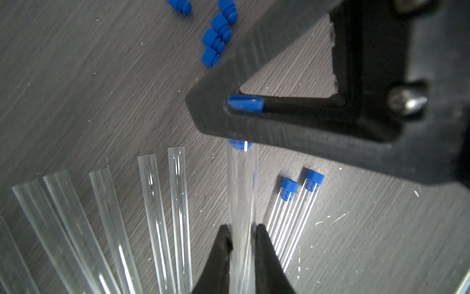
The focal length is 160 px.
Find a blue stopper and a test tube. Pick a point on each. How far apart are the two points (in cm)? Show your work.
Blue stopper: pixel (219, 23), depth ≈ 15.7 cm
Test tube: pixel (100, 177), depth ≈ 16.3 cm
Difference across the image ≈ 18.3 cm
Depth difference = 16.3 - 15.7 = 0.6 cm
Total distance = √(difference across the image² + depth difference²) = √(18.3² + 0.6²) = 18.3 cm
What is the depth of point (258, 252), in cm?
6.5
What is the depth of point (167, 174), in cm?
16.9
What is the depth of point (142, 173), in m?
0.166
